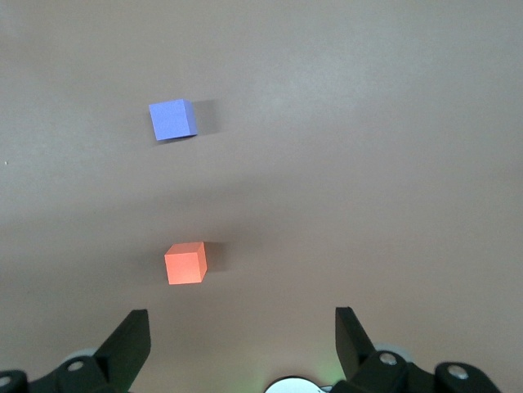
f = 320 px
Q1. Fingertips to the blue block at x=173, y=116, what's the distance? Use a full sentence.
A1. Right now, the blue block at x=173, y=116 is 43.6 cm from the gripper tips.

Q2. Fingertips to the orange block at x=185, y=262, what's the distance? Use a full sentence.
A2. Right now, the orange block at x=185, y=262 is 44.5 cm from the gripper tips.

